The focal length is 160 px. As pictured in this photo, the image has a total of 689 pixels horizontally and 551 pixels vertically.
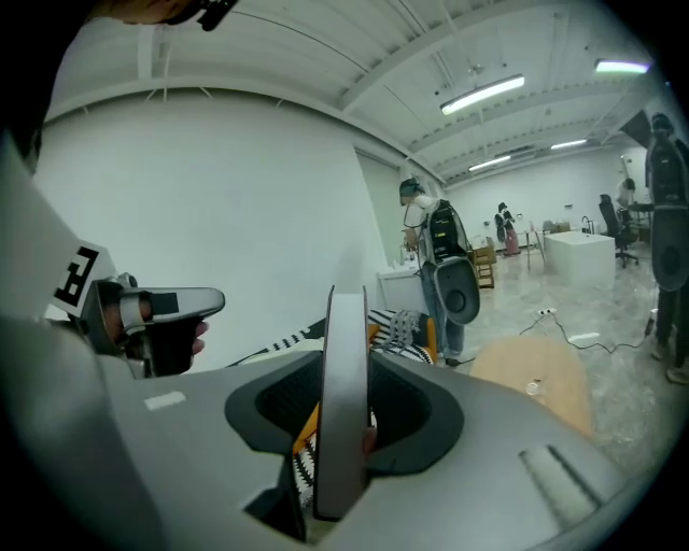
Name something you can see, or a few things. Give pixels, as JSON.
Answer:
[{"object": "book", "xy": [345, 378]}]

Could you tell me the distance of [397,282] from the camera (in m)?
1.53

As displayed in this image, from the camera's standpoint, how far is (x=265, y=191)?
1.00 metres

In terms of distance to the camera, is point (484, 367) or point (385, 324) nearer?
point (484, 367)

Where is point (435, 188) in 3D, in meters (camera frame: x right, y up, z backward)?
(2.325, 2.216, -3.780)

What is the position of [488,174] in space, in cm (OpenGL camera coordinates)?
(380.2, 263.8, -322.0)

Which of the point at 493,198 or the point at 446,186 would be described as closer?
the point at 493,198

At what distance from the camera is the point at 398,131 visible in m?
2.10

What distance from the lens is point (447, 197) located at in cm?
424.0

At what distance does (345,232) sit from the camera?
1.45m

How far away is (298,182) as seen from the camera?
118.8 centimetres

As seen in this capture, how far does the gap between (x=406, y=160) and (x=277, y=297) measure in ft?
10.92

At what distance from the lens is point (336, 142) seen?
5.066 feet

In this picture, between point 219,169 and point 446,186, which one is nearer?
point 219,169

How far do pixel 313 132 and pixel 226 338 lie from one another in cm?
192.1

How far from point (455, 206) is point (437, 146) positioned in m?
2.08

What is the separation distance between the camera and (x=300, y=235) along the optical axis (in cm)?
115.9

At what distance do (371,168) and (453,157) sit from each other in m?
2.68
